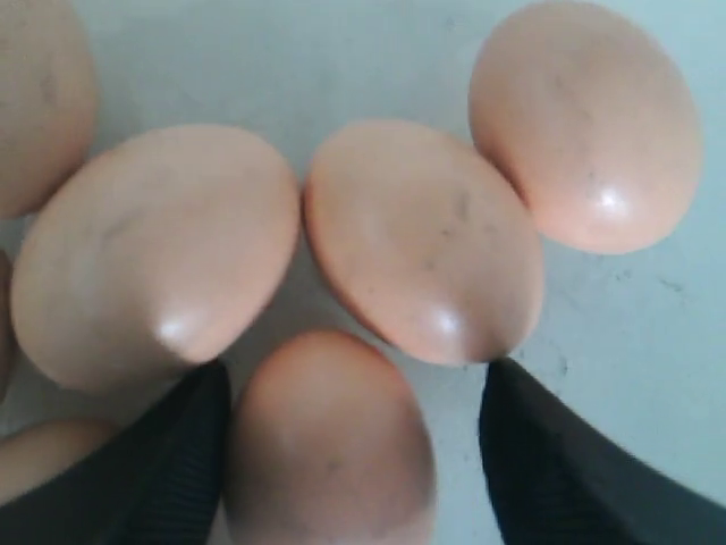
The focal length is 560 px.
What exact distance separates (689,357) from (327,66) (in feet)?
0.44

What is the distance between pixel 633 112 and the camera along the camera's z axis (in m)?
0.10

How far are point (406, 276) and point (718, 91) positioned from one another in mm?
134

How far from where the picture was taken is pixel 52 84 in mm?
95

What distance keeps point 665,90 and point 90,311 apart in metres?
0.11

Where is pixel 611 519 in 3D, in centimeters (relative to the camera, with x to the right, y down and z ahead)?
(2.8, 3.1, 6.4)

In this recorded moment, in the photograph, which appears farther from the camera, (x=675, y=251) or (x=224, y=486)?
(x=675, y=251)

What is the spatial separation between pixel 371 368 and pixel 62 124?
0.224 feet

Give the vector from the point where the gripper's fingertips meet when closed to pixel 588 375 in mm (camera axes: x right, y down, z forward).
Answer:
(65, 4, 39)

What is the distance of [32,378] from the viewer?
0.428 feet

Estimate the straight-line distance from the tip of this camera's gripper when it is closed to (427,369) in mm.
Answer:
34

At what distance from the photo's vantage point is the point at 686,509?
0.07 metres

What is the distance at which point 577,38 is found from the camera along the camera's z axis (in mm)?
107

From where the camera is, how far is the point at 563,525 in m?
0.07

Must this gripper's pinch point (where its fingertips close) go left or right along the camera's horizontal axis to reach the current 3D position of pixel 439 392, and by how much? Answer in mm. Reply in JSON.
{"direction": "right", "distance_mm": 21}

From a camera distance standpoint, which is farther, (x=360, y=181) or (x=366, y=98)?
(x=366, y=98)

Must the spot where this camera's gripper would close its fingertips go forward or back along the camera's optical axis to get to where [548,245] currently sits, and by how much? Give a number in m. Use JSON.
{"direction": "forward", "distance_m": 0.038}

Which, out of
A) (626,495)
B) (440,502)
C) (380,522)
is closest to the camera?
(626,495)

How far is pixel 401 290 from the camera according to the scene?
96 mm

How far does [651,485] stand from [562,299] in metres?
0.09

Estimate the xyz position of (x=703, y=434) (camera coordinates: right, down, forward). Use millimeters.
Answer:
(100, 55, 165)

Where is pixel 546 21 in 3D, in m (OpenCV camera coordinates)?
(0.036, -0.044, 0.110)

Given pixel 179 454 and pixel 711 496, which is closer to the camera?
pixel 179 454

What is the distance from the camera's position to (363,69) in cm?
15.1

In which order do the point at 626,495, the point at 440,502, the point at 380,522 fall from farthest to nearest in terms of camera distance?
1. the point at 440,502
2. the point at 380,522
3. the point at 626,495

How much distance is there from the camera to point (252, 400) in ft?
0.33

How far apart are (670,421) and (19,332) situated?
0.17 meters
